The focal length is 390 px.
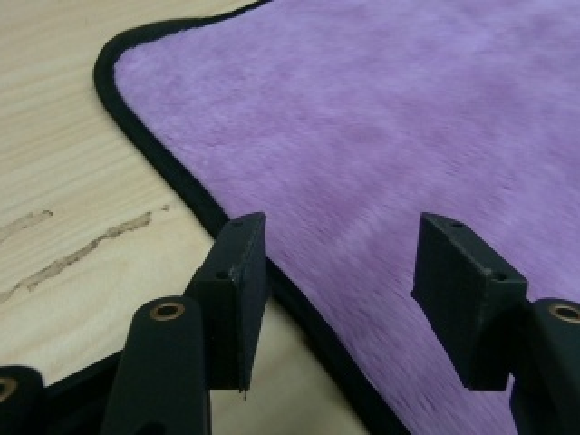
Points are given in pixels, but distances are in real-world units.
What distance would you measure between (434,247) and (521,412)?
3.7cm

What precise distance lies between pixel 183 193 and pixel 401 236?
88 millimetres

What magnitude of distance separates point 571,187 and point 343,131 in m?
0.103

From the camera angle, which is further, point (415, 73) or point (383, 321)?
point (415, 73)

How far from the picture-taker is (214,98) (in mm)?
189

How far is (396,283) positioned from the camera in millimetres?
142

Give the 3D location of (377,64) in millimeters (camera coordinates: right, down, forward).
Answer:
(47, -81, 205)

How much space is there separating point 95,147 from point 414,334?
0.490 feet

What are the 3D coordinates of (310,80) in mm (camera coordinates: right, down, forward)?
(11, -69, 197)

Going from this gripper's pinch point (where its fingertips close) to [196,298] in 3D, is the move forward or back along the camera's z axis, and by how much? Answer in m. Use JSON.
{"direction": "back", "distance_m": 0.040}

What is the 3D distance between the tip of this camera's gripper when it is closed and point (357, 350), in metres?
0.041

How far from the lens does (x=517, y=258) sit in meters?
0.147

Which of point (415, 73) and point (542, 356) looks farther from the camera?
point (415, 73)

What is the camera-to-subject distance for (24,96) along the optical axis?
0.616 ft

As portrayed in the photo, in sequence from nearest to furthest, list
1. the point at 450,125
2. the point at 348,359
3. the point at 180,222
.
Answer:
1. the point at 348,359
2. the point at 180,222
3. the point at 450,125

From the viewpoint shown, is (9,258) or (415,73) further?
(415,73)

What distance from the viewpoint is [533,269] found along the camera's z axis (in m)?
0.145

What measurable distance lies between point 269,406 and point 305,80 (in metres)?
0.149

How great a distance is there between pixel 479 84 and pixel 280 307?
0.512 feet

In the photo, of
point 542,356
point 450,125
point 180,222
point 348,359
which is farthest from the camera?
point 450,125

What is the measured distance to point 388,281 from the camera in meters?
0.142

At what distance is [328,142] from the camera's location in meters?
0.176

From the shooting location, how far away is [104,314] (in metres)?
0.134

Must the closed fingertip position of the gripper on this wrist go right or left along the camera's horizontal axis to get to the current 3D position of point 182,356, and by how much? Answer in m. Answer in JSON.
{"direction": "left", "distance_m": 0.031}

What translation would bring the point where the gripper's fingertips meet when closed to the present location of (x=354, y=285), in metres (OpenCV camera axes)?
(0.008, 0.017, 0.028)

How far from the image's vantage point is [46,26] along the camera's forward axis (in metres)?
0.217

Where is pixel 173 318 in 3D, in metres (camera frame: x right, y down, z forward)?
(-0.020, 0.017, 0.067)
